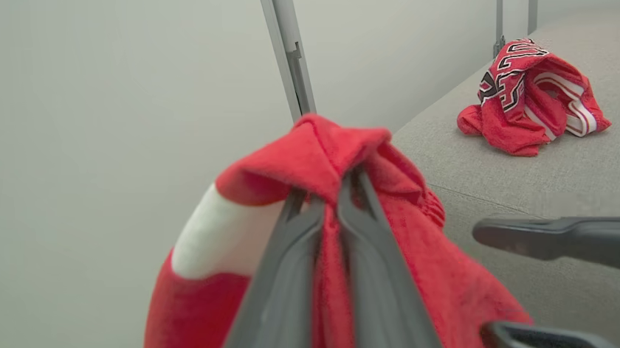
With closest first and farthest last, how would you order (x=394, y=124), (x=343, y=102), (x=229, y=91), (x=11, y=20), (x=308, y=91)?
(x=11, y=20)
(x=229, y=91)
(x=308, y=91)
(x=343, y=102)
(x=394, y=124)

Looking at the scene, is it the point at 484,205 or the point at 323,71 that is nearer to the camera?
the point at 484,205

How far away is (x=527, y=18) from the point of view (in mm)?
1330

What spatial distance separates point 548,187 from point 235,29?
21.11 inches

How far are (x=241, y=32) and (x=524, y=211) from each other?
0.524 m

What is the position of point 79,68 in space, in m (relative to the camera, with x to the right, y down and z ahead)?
(-0.304, -0.140, 0.481)

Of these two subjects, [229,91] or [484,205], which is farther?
[229,91]

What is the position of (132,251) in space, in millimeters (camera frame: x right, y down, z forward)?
(-276, 120, 593)

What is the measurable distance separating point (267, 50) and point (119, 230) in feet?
1.287

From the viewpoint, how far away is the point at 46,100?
1.530 feet

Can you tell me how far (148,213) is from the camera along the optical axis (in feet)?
1.953

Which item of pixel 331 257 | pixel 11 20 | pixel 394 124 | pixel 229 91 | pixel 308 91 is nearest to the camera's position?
pixel 331 257

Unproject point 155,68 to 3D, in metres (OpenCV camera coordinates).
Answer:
(-0.232, -0.159, 0.546)

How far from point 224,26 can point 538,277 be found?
1.921ft

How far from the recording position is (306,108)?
779 millimetres

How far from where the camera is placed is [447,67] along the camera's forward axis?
3.867 ft

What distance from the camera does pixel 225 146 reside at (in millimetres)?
661

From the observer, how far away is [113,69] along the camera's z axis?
50.9 cm

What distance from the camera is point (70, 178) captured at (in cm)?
50.8

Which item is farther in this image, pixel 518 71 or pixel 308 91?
pixel 308 91

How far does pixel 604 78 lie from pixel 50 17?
83.4 cm

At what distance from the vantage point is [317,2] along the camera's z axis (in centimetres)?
72.8

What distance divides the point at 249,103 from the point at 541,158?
0.485m
